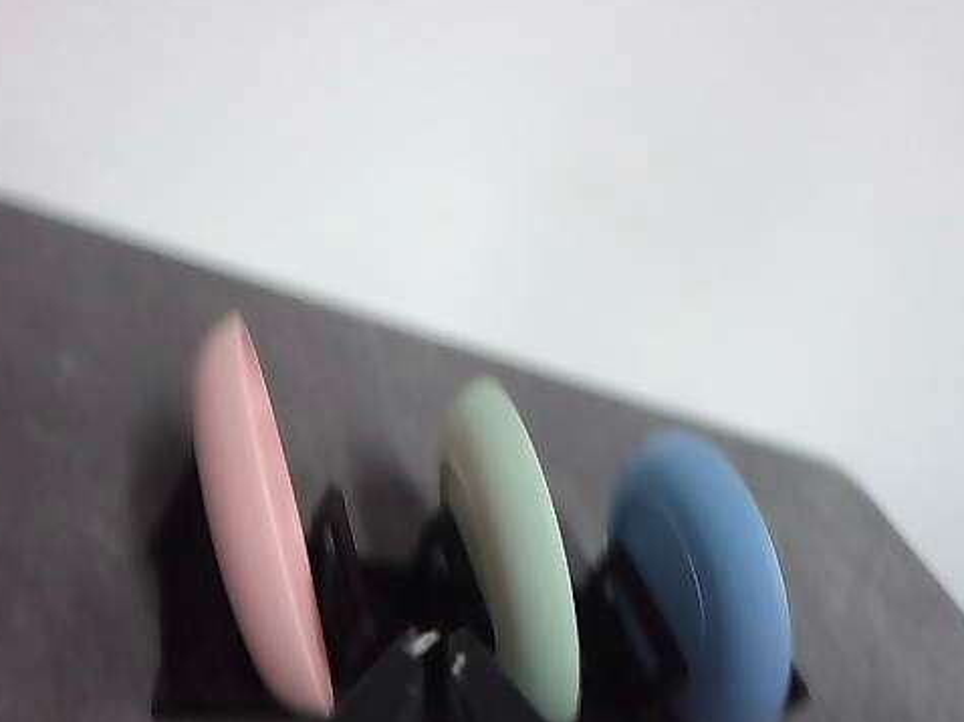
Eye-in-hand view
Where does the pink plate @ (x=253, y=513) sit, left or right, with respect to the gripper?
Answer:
Left.
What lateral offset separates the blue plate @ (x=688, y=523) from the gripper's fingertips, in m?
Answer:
Right by 0.138 m.
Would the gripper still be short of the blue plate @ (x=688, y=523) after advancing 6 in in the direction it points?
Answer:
Yep.
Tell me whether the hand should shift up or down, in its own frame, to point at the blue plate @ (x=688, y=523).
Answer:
Down.
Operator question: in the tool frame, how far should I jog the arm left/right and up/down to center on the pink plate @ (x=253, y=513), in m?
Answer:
Left by 0.072 m, down by 0.077 m.
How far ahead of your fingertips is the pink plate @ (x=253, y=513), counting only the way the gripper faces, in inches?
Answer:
8.5 in.
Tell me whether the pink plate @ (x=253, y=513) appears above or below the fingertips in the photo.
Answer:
Above.
